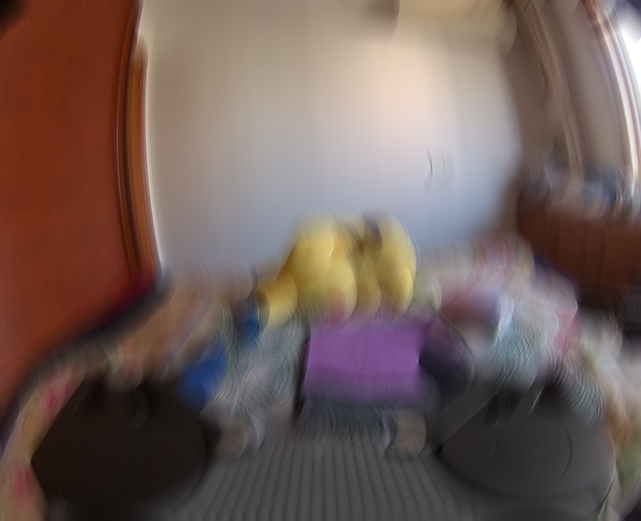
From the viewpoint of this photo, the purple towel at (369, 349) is 53.9 cm away.
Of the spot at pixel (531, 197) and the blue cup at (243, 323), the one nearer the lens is the blue cup at (243, 323).
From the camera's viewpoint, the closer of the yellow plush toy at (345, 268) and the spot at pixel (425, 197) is the yellow plush toy at (345, 268).
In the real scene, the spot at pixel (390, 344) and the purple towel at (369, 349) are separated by 4.4 cm, point to point.
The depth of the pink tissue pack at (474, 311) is 57.4 cm.
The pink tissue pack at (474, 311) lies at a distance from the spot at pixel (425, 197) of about 135.7 cm.
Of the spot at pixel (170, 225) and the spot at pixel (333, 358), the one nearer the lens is the spot at pixel (333, 358).
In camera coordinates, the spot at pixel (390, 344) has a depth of 55.0 cm.
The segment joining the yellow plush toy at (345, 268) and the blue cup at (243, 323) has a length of 33.2 cm.
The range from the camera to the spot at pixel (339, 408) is 35.9 cm.
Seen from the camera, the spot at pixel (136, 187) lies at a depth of 158.2 cm.
